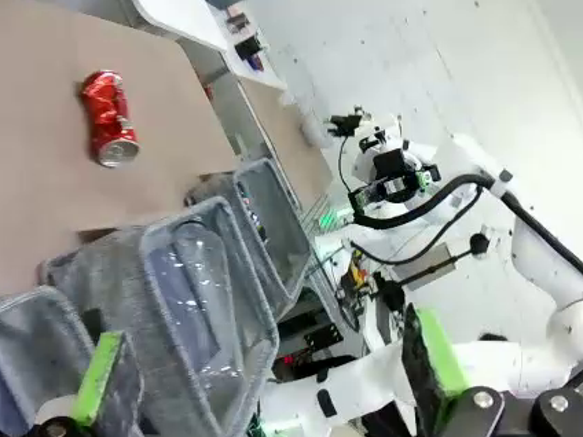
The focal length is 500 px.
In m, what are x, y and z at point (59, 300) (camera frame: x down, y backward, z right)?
(0.060, -0.327, -0.164)

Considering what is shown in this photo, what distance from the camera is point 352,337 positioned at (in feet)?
6.933

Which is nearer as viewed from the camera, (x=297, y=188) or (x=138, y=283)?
(x=138, y=283)

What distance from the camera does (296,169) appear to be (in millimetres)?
2117

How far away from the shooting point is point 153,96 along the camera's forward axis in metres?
0.818

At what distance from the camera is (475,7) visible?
2.960m

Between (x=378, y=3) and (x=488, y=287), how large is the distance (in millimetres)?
2048

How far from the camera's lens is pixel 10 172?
0.429 m

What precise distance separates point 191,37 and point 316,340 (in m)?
1.392

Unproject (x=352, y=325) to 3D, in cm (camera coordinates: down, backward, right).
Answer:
(45.8, -210.8, 26.6)

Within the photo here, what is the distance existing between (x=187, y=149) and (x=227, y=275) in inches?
11.51

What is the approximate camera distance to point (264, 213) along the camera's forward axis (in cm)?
102.8

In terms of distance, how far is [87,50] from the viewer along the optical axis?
662mm

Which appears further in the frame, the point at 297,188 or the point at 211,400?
the point at 297,188

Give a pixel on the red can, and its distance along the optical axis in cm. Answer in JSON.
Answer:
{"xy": [106, 118], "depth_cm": 58.5}

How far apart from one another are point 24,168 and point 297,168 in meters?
1.717

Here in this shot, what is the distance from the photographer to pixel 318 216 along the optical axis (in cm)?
232.8

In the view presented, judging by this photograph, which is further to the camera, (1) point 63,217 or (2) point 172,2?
(2) point 172,2
